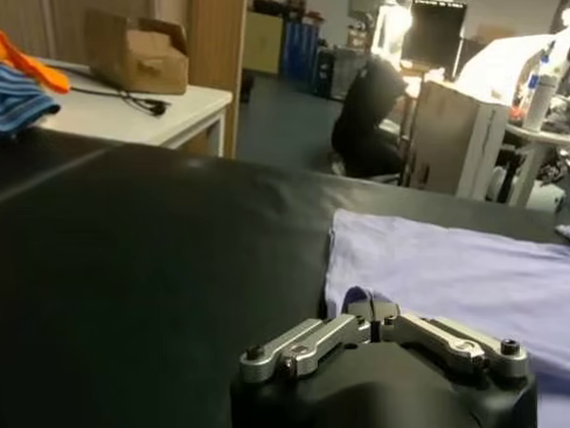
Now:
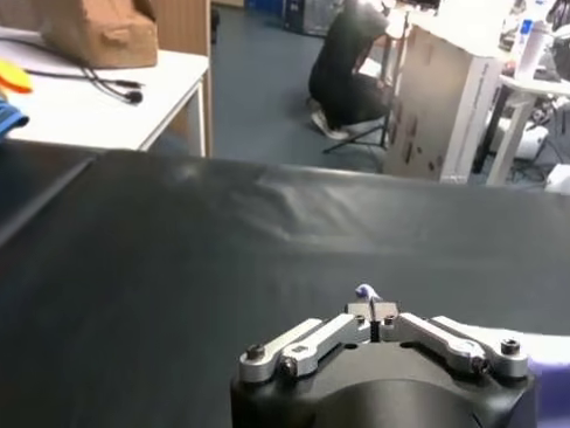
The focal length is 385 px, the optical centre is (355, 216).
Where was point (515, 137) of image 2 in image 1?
[527, 185]
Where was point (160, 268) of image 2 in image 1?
[149, 227]
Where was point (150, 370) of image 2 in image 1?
[118, 298]
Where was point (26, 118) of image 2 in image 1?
[57, 106]
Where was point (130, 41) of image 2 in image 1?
[163, 70]
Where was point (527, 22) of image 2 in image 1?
[534, 78]
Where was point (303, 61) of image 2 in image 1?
[327, 120]
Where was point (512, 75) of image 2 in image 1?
[520, 125]
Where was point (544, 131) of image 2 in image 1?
[560, 192]
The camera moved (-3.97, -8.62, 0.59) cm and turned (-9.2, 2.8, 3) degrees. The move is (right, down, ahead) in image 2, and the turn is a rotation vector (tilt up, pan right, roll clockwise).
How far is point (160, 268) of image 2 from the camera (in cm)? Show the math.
Match in image 1: (149, 227)
Lens distortion: small
With the camera's turn undone = (149, 227) rotated by (9.2, -2.8, -3) degrees = (122, 176)
Shift in y = 176 - 268 = -92 px
Pixels from centre = 176 - 216 = -40 px
Depth = (focal length * move down - pixels from centre * move ahead) / shift = (385 * (-8.62) - (-40) * 0.59) / (-92) = (-3318.7 - (-23.6)) / (-92) = -3295.1 / (-92) = 35.8 cm
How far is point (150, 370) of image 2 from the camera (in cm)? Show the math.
Match in image 1: (118, 298)
Lens distortion: small
With the camera's turn undone = (118, 298) rotated by (9.2, -2.8, -3) degrees = (100, 249)
Shift in y = 249 - 370 = -121 px
Pixels from centre = 249 - 216 = 33 px
Depth = (focal length * move down - pixels from centre * move ahead) / shift = (385 * (-8.62) - 33 * 0.59) / (-121) = (-3318.7 - 19.47) / (-121) = -3338.17 / (-121) = 27.6 cm
